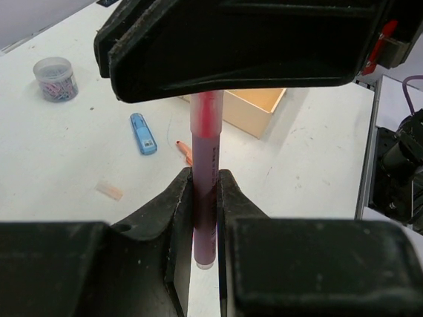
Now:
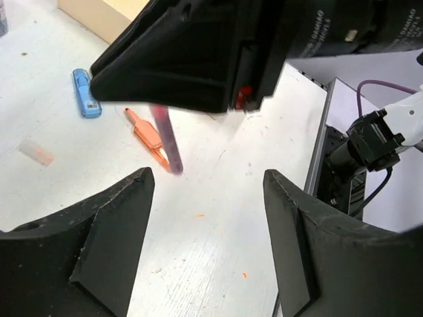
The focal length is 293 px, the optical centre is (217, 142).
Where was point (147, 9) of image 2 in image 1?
moved
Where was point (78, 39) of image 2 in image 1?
hidden
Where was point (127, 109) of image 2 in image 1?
[178, 142]
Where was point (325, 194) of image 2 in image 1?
[382, 199]
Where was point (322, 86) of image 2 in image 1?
[368, 86]
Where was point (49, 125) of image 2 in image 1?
[116, 165]
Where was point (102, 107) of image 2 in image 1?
[156, 143]
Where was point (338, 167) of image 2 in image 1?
[394, 169]
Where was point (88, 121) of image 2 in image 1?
[147, 157]
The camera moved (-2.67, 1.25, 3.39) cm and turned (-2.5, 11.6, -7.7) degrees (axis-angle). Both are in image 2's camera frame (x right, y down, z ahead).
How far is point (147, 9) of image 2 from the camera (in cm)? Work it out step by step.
Match in image 1: it moved, so can't triangulate
Depth by eye ≈ 15.7 cm
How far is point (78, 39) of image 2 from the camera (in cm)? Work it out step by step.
Match in image 1: hidden, so can't triangulate
Depth by eye ≈ 47.2 cm
